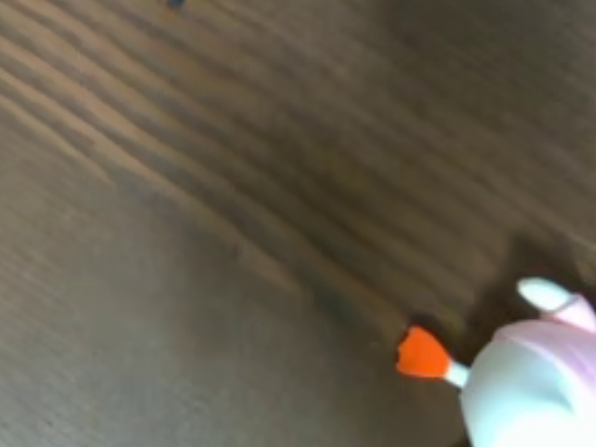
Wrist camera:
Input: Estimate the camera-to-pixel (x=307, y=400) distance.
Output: Around 271 mm.
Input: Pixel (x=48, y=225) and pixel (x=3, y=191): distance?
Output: Around 19 mm, point to point.
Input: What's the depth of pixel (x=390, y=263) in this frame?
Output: I'd say 284 mm.
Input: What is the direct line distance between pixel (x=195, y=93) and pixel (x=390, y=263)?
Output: Around 90 mm, point to point.
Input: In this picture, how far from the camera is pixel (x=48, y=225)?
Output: Looks like 271 mm.
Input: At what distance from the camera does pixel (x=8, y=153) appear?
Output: 274 mm from the camera.
